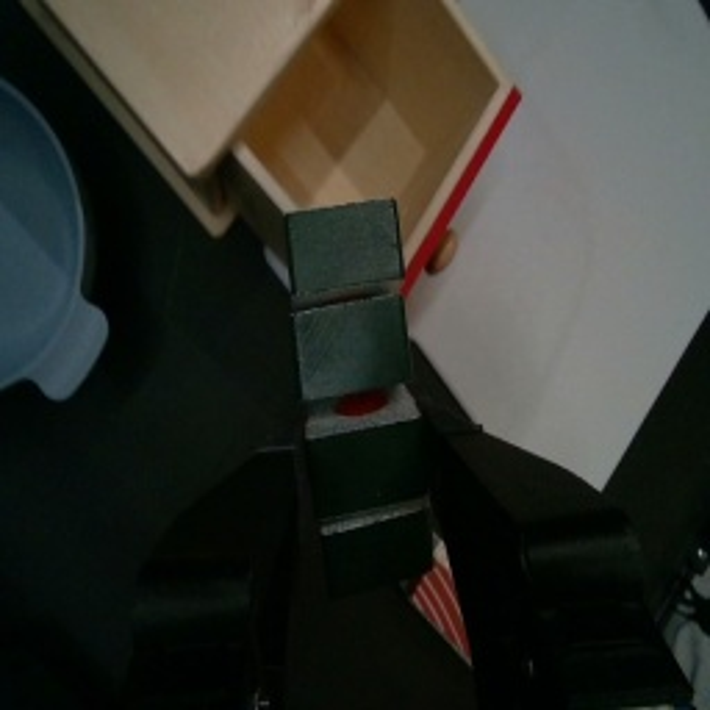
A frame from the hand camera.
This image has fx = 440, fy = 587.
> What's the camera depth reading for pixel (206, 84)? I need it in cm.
16.6
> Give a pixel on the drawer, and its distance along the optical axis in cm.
(356, 126), 27.2 cm
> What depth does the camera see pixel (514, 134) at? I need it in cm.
31.3
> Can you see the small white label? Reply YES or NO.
NO
